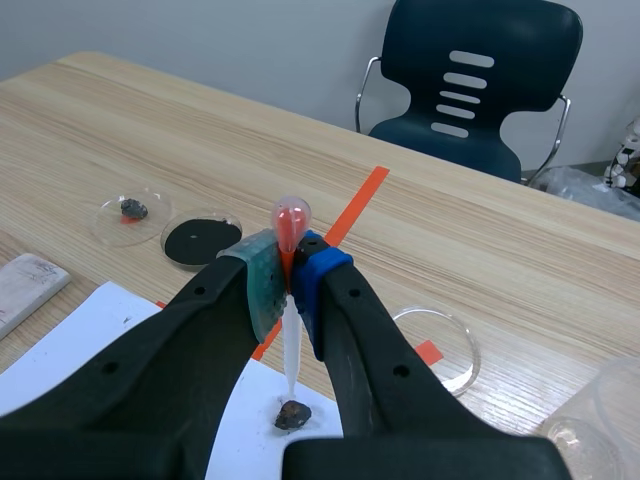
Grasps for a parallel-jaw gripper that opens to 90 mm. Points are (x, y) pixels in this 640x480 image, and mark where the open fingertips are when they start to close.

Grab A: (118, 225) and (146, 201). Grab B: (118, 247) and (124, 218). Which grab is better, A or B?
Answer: A

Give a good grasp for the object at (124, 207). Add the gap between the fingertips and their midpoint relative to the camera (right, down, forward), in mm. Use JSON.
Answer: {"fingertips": [[129, 229], [141, 199]], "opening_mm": 50, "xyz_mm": [-226, -28, 463]}

